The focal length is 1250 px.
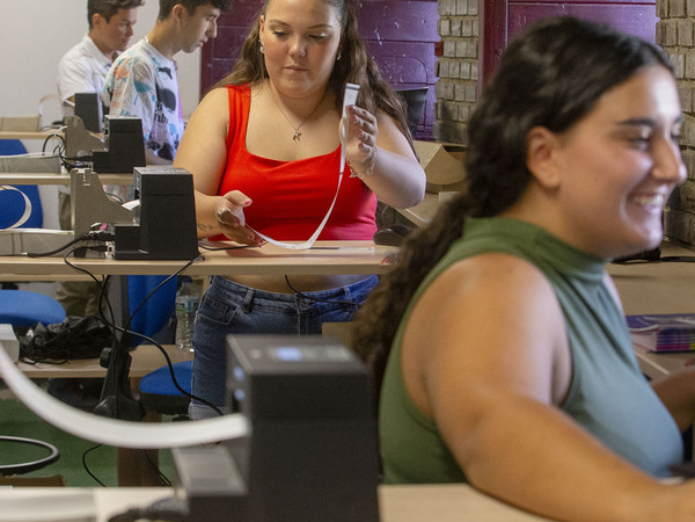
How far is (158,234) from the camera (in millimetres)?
2934

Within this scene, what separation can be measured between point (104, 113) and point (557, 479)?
4800mm

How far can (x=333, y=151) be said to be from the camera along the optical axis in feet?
9.44

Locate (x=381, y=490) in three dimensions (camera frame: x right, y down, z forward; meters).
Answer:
(0.04, 0.26, 1.41)

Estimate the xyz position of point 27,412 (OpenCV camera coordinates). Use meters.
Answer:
(-1.34, 0.63, 5.28)

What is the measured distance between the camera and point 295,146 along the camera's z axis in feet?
9.43

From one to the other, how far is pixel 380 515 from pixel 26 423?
4.10m

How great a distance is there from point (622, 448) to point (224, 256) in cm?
160

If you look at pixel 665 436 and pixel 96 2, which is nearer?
pixel 665 436

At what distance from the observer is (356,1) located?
543cm

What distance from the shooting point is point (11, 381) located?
116 centimetres

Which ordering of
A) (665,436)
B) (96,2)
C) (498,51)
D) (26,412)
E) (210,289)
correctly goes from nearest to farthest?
(665,436) → (210,289) → (498,51) → (26,412) → (96,2)

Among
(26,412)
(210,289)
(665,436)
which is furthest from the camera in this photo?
(26,412)

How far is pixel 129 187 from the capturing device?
439 centimetres

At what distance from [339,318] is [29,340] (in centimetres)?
134

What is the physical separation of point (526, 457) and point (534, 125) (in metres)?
0.40

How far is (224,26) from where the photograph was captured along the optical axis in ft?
21.3

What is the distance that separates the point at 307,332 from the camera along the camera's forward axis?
2792mm

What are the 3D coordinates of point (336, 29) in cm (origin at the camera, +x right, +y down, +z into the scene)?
(-3, -53, 284)

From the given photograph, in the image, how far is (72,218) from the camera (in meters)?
3.14

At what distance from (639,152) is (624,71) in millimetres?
97

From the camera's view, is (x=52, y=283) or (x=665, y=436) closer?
(x=665, y=436)

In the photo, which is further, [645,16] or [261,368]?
[645,16]
